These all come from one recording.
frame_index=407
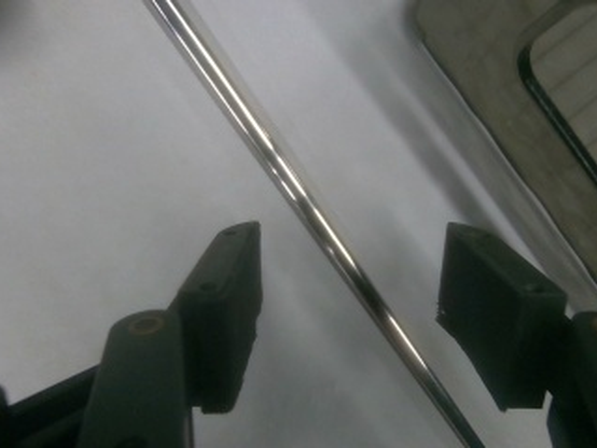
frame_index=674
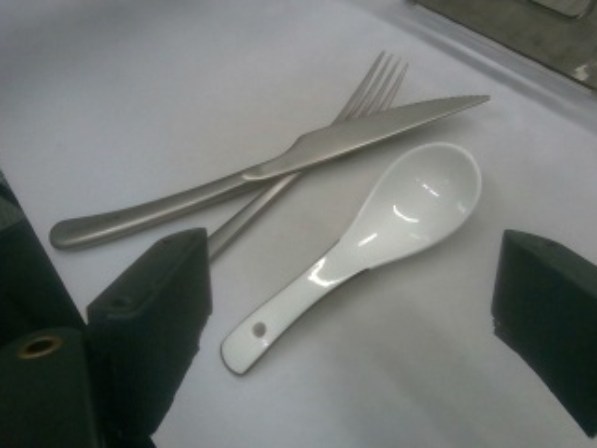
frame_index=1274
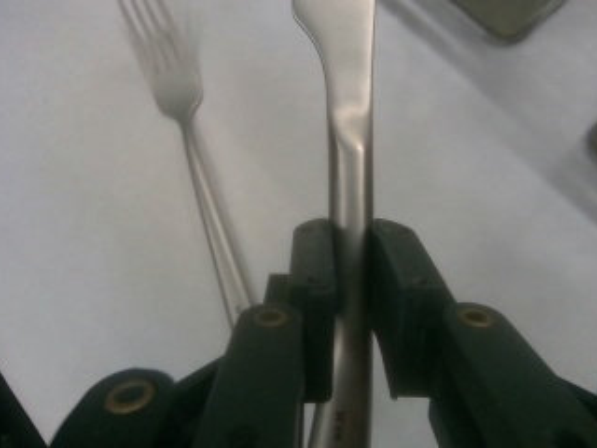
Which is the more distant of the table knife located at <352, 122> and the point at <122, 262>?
The point at <122, 262>.
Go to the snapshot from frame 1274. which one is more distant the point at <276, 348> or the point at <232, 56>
The point at <232, 56>.
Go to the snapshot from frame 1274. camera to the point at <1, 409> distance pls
23.8 centimeters.
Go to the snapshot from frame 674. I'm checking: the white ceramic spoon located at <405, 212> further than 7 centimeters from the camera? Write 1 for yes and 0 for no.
1
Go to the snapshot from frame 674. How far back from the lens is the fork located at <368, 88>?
23.3 centimeters.
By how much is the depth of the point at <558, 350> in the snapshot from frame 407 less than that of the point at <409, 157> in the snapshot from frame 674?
11.8 centimeters.
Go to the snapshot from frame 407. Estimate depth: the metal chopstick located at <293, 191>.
12.4 centimeters.
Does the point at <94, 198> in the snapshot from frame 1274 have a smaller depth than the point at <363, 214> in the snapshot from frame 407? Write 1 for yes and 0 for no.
0
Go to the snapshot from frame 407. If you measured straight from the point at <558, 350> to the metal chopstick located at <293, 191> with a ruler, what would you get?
8.0 centimeters.
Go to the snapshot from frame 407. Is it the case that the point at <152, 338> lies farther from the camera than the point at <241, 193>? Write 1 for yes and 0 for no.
0
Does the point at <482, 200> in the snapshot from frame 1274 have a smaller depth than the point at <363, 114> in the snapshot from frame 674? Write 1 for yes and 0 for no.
1
